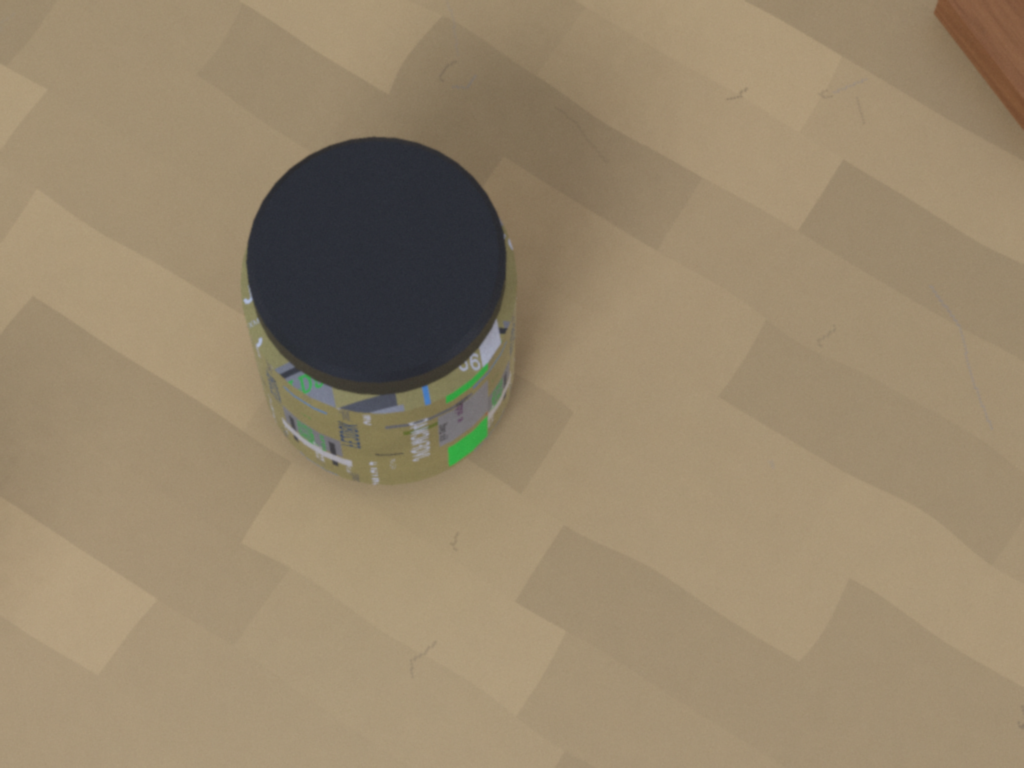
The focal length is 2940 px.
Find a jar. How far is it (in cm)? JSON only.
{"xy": [381, 309], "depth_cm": 74.5}
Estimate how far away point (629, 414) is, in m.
0.84
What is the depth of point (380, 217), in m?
0.75
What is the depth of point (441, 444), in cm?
80.1
